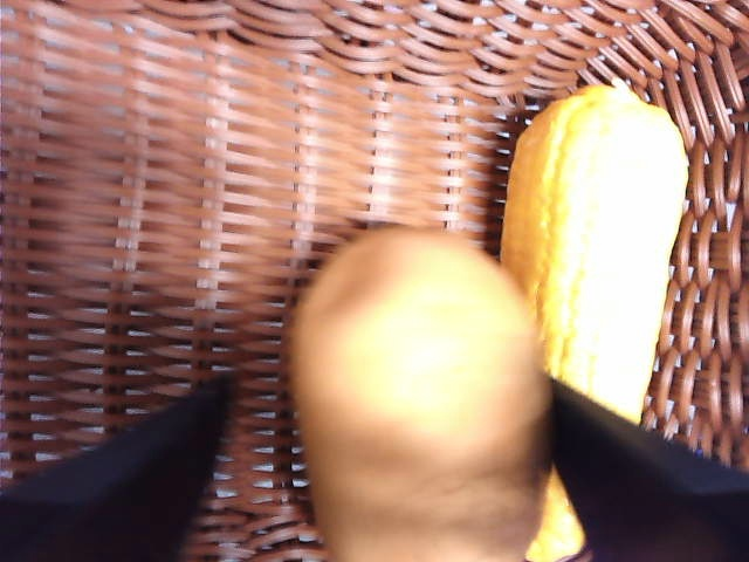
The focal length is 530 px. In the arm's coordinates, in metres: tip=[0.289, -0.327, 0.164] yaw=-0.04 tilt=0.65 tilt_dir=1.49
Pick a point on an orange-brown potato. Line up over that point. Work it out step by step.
Orange-brown potato: pixel (421, 399)
Going straight down, the gripper lands at: (383, 389)
Gap right in the picture ≈ 0.006 m
Gap up in the picture ≈ -0.006 m
Picture right, in the arm's axes = (cos(yaw), sin(yaw)) = (cos(-0.04), sin(-0.04)) = (0.999, -0.040)
Picture up, in the arm's axes = (-sin(yaw), cos(yaw)) = (0.040, 0.999)
Move = gap right × picture right + gap up × picture up = 0.006 × (0.999, -0.040) + (-0.006) × (0.040, 0.999) = (0.006, -0.006) m
Goal = tip + move = (0.289, -0.327) + (0.006, -0.006) = (0.295, -0.333) m
Length of the move = √(0.006² + (-0.006)²) = 0.008 m
Already lined up (within 0.02 m)? 0.008 < 0.02, so yes
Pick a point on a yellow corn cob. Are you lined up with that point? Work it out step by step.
Yellow corn cob: pixel (603, 234)
Going straight down, the gripper lands at: (383, 389)
Gap right in the picture ≈ 0.052 m
Gap up in the picture ≈ 0.033 m
Picture right, in the arm's axes = (cos(yaw), sin(yaw)) = (cos(-0.04), sin(-0.04)) = (0.999, -0.040)
Picture up, in the arm's axes = (-sin(yaw), cos(yaw)) = (0.040, 0.999)
Move = gap right × picture right + gap up × picture up = 0.052 × (0.999, -0.040) + 0.033 × (0.040, 0.999) = (0.053, 0.031) m
Goal = tip + move = (0.289, -0.327) + (0.053, 0.031) = (0.342, -0.296) m
Length of the move = √(0.053² + 0.031²) = 0.061 m
Lined up (within 0.02 m)? 0.061 ≥ 0.02, so no
